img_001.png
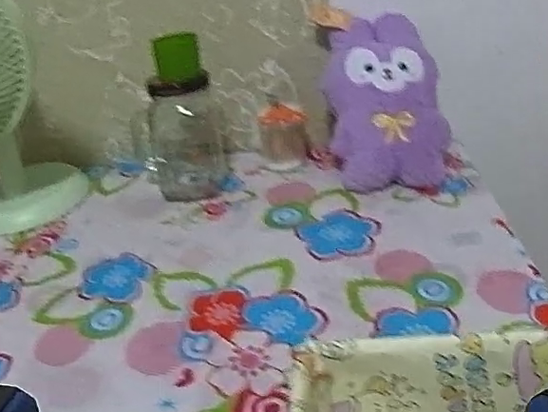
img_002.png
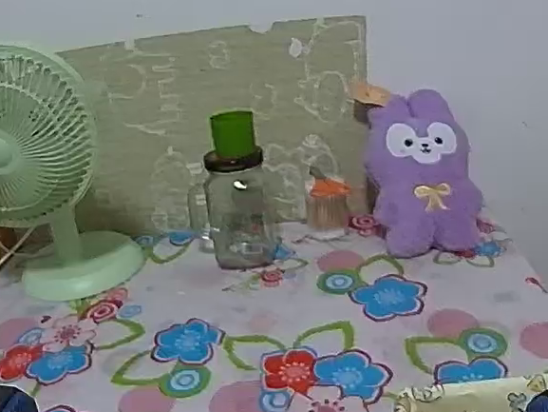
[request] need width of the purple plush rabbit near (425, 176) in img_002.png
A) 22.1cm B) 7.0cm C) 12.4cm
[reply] C)
